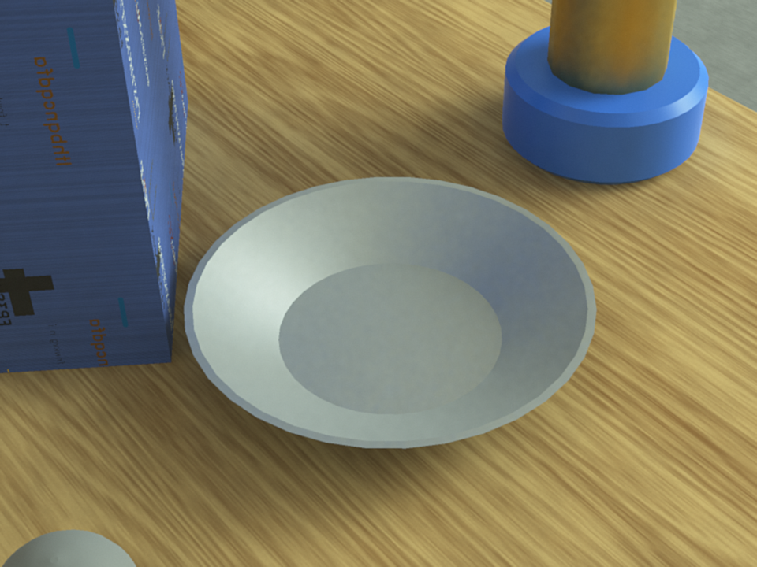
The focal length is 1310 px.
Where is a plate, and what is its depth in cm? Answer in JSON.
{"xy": [389, 313], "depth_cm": 47.7}
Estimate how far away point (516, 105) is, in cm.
54.3
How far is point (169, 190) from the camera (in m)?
0.491
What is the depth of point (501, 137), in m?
0.570
